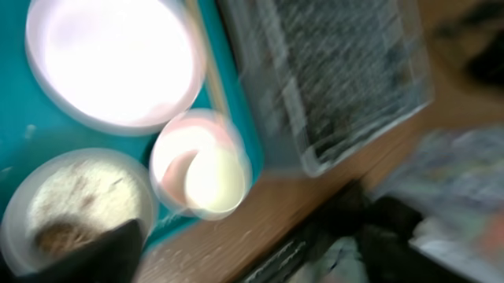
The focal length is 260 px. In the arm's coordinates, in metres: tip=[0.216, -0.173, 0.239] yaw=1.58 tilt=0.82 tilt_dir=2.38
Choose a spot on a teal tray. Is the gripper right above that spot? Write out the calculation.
Teal tray: pixel (41, 134)
Spot straight below the gripper: (124, 188)
Offset right in the image ~ -0.076 m
Offset up in the image ~ 0.056 m
Image right, in the arm's axes = (cos(yaw), sin(yaw)) = (cos(1.58), sin(1.58)) = (-0.009, 1.000)
Image up, in the arm's axes = (-sin(yaw), cos(yaw)) = (-1.000, -0.009)
Move = offset right * image right + offset up * image up = -0.076 * (-0.009, 1.000) + 0.056 * (-1.000, -0.009) = (-0.055, -0.077) m
Goal = tip + move = (0.216, -0.173) + (-0.055, -0.077) = (0.161, -0.250) m
Distance to move = sqrt((-0.055)**2 + (-0.077)**2) = 0.095 m
Lined up (within 0.02 m)? 0.095 >= 0.02, so no
